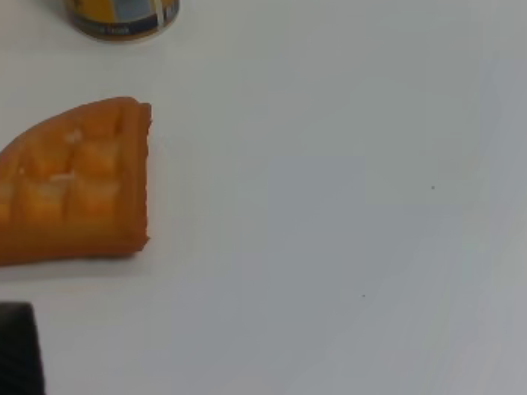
[INFO] hand lateral shift for the waffle at (70, 189): 13.7 cm left
[INFO] camera range to the waffle at (70, 189): 42.2 cm
